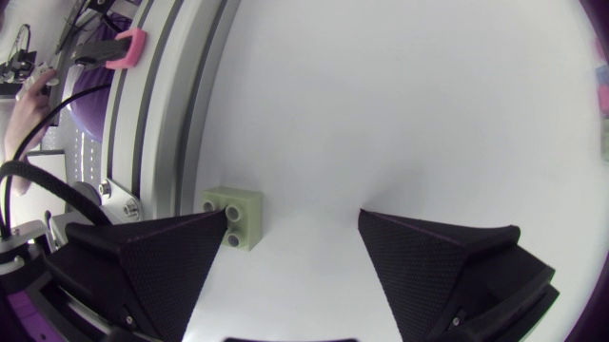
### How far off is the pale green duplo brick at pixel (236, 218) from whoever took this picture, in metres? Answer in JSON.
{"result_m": 0.111}

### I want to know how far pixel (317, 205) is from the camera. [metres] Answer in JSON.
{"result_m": 0.122}

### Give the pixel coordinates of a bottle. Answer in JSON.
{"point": null}

